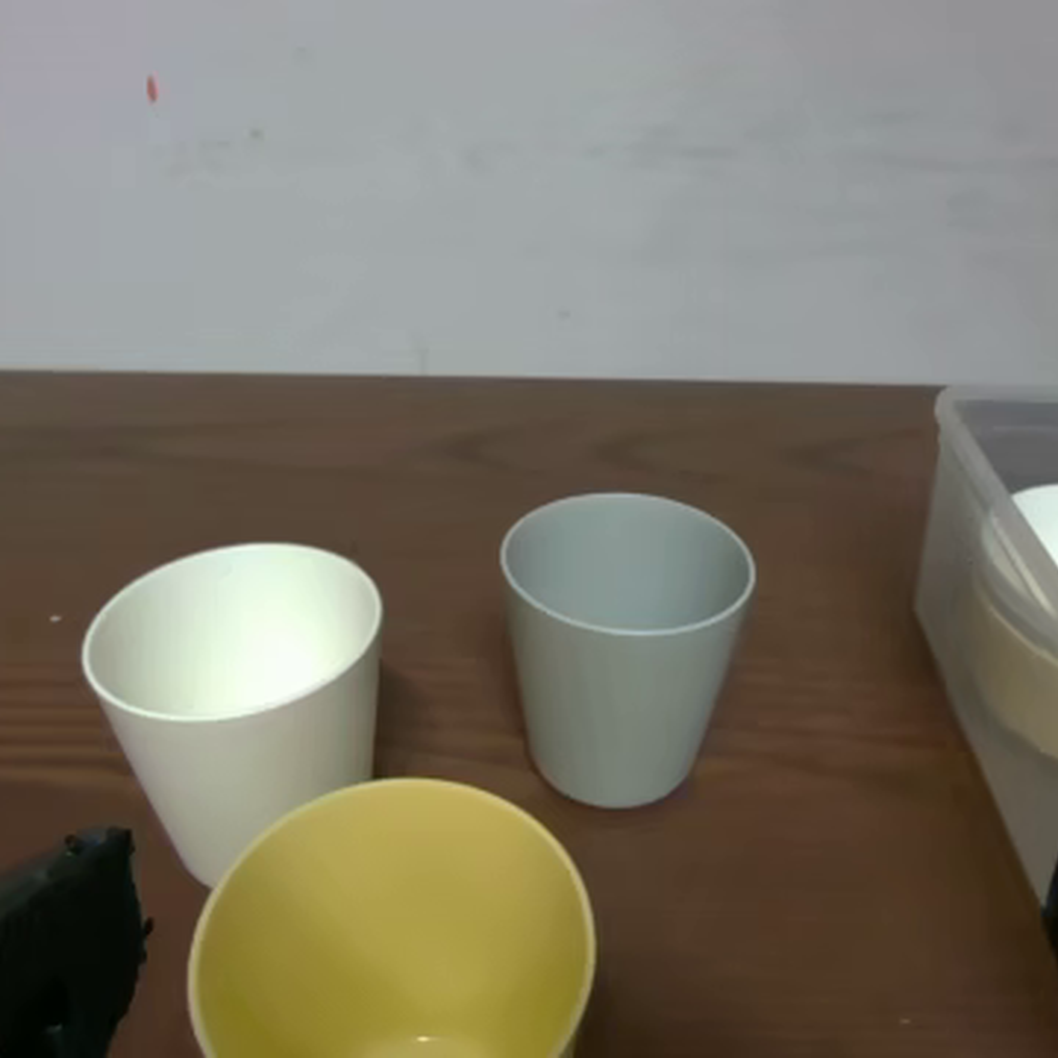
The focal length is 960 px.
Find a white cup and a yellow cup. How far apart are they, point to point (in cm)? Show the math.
White cup: at (624, 562), depth ≈ 32.7 cm
Yellow cup: at (398, 927), depth ≈ 22.8 cm
Offset in the image plane ≈ 10.3 cm
Depth offset = 32.7 - 22.8 = 9.9 cm
Distance = √(offset in the image plane² + depth offset²) = √(10.3² + 9.9²) = 14.3 cm
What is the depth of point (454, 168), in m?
0.53
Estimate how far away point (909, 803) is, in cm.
32.0
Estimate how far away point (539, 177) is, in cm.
53.2
